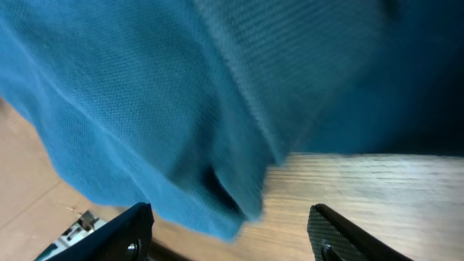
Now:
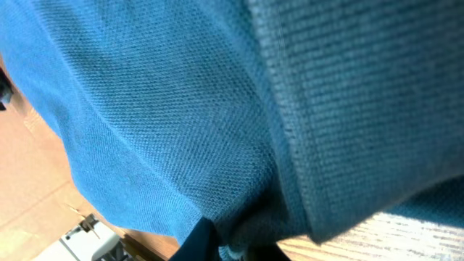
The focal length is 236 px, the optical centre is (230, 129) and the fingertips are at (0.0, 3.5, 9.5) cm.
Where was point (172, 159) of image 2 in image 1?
[125, 119]
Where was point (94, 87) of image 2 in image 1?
[43, 59]
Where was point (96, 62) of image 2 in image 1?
[42, 35]
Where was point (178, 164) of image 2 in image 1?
[131, 124]
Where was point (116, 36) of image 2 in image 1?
[58, 9]
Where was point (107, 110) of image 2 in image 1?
[60, 81]
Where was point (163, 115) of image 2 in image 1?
[111, 79]
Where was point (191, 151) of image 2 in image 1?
[140, 109]
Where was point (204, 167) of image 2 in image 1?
[156, 124]
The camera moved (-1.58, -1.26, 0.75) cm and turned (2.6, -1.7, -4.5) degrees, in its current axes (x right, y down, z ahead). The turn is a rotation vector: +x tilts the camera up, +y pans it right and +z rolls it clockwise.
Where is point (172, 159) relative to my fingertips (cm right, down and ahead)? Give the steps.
Same point in image 1: (125, 119)
Lens distortion: small
Without the rotation = (125, 119) rotated by (-2.6, 1.7, 4.5) degrees = (134, 122)
Shift in x = 134 - 172 = -38 px
Pixels from centre = 134 - 230 = -96 px
Depth = (focal length * move right - pixels from centre * move ahead) / shift = (236 * (-1.58) - (-96) * 0.75) / (-38) = (-372.88 - (-72)) / (-38) = -300.88 / (-38) = 7.9 cm
Right of the camera = (x - centre x) * depth / focal length = (172 - 230) * 7.9 / 236 = -1.9 cm
Down from the camera = (y - centre y) * depth / focal length = (159 - 129) * 7.9 / 236 = 1.0 cm
Offset = (right, down, depth) - fingertips = (-1.9, 1.0, 7.9) - (0.0, 3.5, 9.5) = (-1.9, -2.5, -1.6) cm
Would closing now pinch that exact spot? no
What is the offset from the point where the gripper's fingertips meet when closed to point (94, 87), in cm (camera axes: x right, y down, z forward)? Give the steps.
Same point in image 1: (43, 59)
Lens distortion: small
Without the rotation = (43, 59) rotated by (-2.6, 1.7, 4.5) degrees = (62, 58)
Shift in x = 62 - 94 = -32 px
Pixels from centre = 62 - 230 = -168 px
Depth = (focal length * move right - pixels from centre * move ahead) / shift = (236 * (-1.58) - (-168) * 0.75) / (-32) = (-372.88 - (-126)) / (-32) = -246.88 / (-32) = 7.7 cm
Right of the camera = (x - centre x) * depth / focal length = (94 - 230) * 7.7 / 236 = -4.4 cm
Down from the camera = (y - centre y) * depth / focal length = (87 - 129) * 7.7 / 236 = -1.4 cm
Offset = (right, down, depth) - fingertips = (-4.4, -1.4, 7.7) - (0.0, 3.5, 9.5) = (-4.4, -4.9, -1.8) cm
Would closing now pinch that exact spot? no
